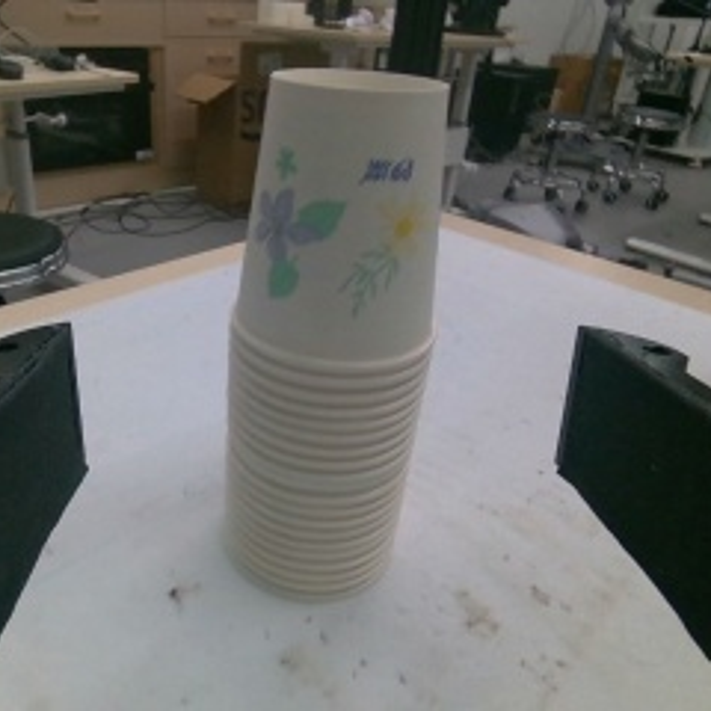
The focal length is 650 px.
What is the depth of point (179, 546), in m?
0.27
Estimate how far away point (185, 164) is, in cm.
296.8
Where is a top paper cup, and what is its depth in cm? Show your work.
Position in the image: (336, 297)
Endpoints: (253, 208), (437, 221)
Size in pixels = √((437 - 253)² + (221 - 208)²) = 184 px
Physical size ≈ 5.5 cm
Depth = focal length × physical size / size in pixels = 650 × 5.5 / 184 = 19.4 cm
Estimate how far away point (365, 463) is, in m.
0.22
